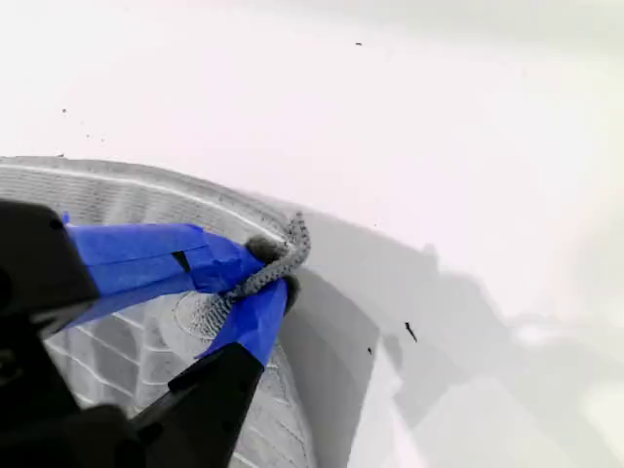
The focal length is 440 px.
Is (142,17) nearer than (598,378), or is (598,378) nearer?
(598,378)

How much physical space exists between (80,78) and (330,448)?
8.82 inches

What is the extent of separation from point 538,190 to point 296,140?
0.099 m

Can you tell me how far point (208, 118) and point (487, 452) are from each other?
189 millimetres

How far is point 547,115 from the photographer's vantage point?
0.528 ft

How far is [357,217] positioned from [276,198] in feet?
0.124

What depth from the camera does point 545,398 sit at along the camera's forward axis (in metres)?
0.168

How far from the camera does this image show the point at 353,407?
194 millimetres

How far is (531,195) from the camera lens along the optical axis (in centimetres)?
16.3

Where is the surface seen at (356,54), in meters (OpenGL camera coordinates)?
(0.017, 0.075, -0.184)

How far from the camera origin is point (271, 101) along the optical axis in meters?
0.197

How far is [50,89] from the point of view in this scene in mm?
242

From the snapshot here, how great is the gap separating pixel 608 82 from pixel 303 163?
117 mm

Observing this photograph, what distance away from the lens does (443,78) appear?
0.173 m

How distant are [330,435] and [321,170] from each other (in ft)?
0.386

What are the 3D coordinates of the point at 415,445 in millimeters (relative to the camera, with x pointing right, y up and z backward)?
(43, -91, -190)

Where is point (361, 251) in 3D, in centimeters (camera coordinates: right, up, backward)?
(1.9, -0.7, -18.7)

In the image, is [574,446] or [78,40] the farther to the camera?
[78,40]

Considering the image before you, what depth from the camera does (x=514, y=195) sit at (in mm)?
165

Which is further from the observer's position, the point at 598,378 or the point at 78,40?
the point at 78,40

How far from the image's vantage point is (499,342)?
0.563ft
